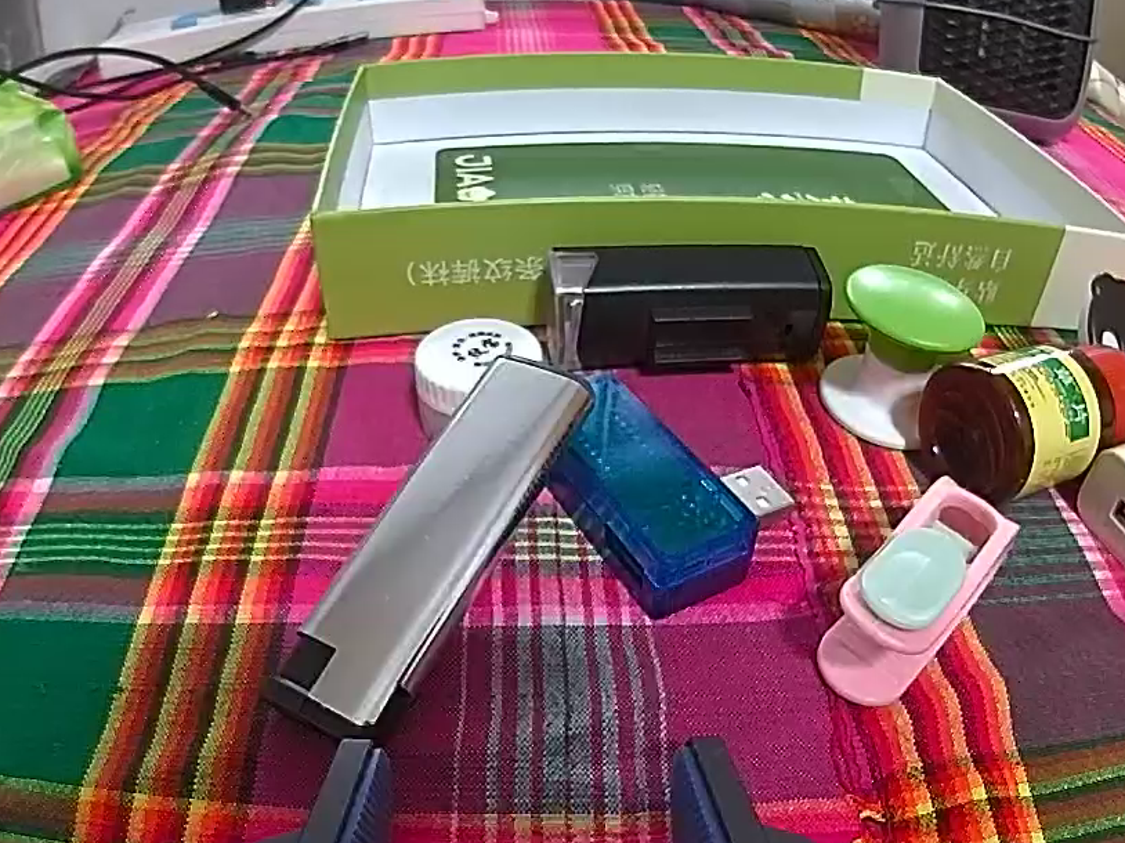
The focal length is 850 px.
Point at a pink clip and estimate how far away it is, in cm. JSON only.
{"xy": [918, 588], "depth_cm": 12.4}
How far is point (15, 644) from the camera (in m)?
0.145
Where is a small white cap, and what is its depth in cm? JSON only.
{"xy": [469, 353], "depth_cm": 17.4}
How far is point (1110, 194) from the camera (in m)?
0.312
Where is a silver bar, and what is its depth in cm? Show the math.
Pixel: (440, 539)
Edge pixels: (383, 515), (482, 578)
Apparent size = sqrt((482 - 383)^2 + (578 - 515)^2) = 117 px
Physical size: about 2.0 cm
Depth = focal length * physical size / apparent size = 850 * 2.0 / 117 = 14.5 cm
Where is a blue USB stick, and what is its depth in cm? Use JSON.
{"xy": [653, 506], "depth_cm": 14.9}
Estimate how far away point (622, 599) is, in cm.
15.2
